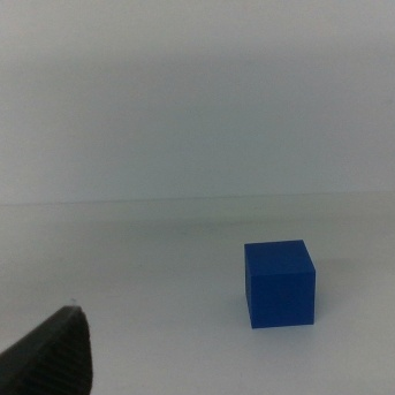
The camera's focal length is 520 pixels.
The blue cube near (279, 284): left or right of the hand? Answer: Right.
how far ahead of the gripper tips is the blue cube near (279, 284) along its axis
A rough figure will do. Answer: Roughly 10 inches.
